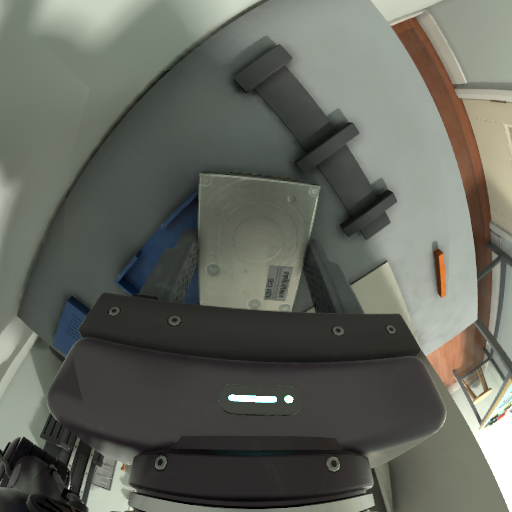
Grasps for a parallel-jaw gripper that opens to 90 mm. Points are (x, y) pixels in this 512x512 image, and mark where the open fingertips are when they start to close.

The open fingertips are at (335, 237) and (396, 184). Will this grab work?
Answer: No

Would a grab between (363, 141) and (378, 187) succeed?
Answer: No

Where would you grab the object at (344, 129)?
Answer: [[291, 175], [357, 118]]

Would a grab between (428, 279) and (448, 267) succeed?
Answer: Yes

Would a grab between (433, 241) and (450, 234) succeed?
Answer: No

